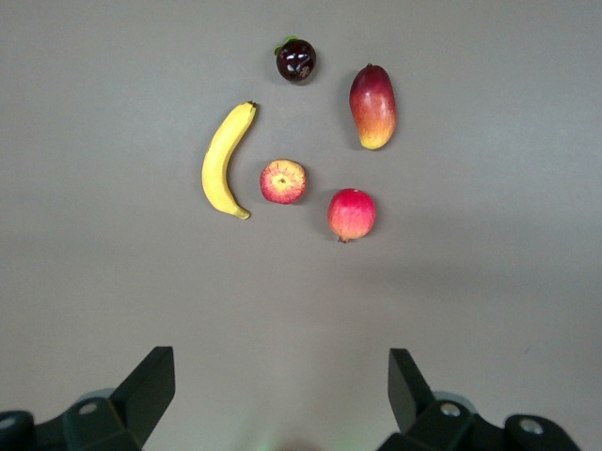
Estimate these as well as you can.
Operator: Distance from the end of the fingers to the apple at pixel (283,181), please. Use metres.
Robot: The gap between the jaw tips and the apple at pixel (283,181) is about 0.418 m.
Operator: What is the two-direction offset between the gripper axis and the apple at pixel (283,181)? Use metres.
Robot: The alignment correction needed for the apple at pixel (283,181) in the gripper's own frame is 0.022 m left and 0.100 m up.
